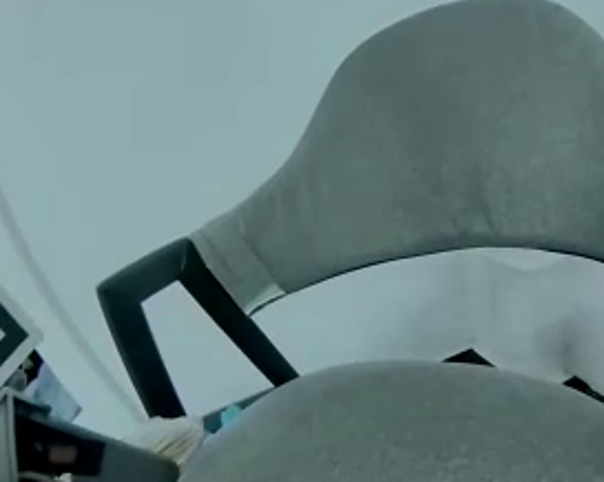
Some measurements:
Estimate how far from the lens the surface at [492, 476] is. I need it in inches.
Approximately 6.1 in

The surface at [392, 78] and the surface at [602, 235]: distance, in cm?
Approximately 27.1 cm

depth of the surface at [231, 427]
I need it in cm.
Approximately 33.4 cm

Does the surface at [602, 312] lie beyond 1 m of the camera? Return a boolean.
False

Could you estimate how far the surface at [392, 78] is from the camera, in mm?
Approximately 378 mm

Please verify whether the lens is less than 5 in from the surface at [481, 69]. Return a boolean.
False

